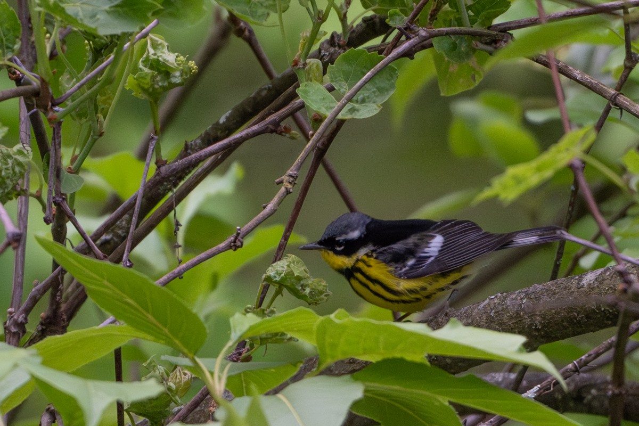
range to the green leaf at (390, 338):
38 centimetres
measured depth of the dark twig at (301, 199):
50 centimetres
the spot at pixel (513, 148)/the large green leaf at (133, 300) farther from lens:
The spot at pixel (513, 148)
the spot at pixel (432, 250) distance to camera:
71 centimetres
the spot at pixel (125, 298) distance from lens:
38 centimetres
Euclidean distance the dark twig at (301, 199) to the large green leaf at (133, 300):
14 centimetres
